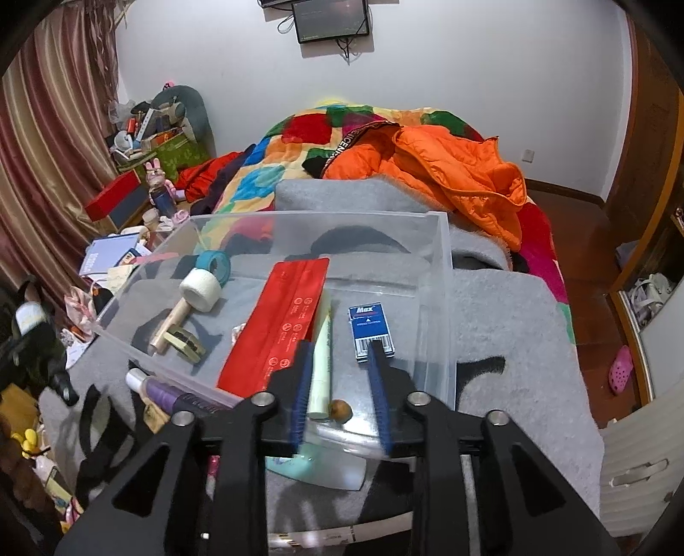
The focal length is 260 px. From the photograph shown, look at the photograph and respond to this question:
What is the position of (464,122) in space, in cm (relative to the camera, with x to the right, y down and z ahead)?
(39.5, -50.0, 63.8)

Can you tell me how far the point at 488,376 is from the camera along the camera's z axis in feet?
0.502

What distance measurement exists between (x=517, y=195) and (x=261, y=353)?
45.3cm

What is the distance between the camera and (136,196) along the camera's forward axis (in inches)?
36.76

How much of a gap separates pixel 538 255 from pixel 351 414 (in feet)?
1.742

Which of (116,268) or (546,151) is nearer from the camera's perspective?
(116,268)

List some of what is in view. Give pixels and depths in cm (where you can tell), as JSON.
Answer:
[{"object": "pale tube", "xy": [322, 368], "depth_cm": 16.9}, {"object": "grey blanket", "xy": [513, 325], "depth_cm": 18.0}, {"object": "tape roll", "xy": [200, 291], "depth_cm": 22.1}, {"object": "small brown nut", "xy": [340, 412], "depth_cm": 15.0}, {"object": "clear plastic bin", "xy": [444, 300]}]

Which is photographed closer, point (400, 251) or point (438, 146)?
point (400, 251)

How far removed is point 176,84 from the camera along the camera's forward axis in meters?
1.199

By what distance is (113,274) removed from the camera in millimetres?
616

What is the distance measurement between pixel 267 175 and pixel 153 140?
4.255ft

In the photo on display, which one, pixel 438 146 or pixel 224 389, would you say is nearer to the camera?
pixel 224 389

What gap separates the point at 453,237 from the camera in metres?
0.345

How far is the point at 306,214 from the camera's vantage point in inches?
8.26

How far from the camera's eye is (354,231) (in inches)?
8.22

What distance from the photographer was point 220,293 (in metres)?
0.245

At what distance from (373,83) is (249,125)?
856 millimetres

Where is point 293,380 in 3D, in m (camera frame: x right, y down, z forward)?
(-0.015, 0.034, 0.088)
